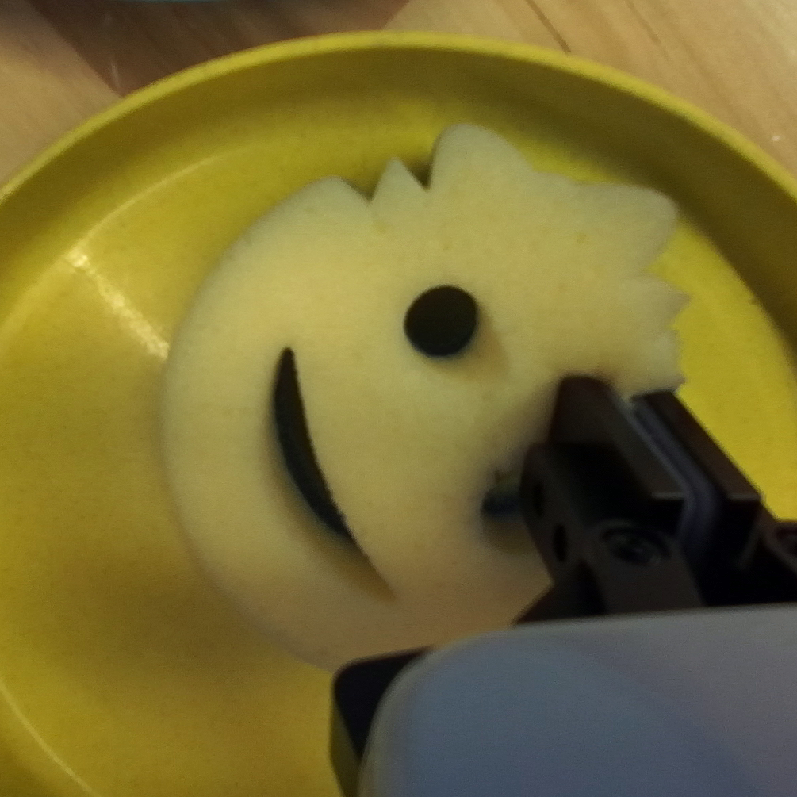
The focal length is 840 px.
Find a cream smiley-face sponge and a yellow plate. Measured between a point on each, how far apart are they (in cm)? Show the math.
Cream smiley-face sponge: at (401, 310), depth ≈ 16.0 cm
Yellow plate: at (116, 724), depth ≈ 24.2 cm
Gap in the image plane ≈ 12.6 cm
Depth gap = 24.2 − 16.0 = 8.2 cm
Distance = √(gap in the image plane² + depth gap²) = √(12.6² + 8.2²) = 15.0 cm
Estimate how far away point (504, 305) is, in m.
0.156
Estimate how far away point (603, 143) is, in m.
0.176
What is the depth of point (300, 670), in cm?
23.2
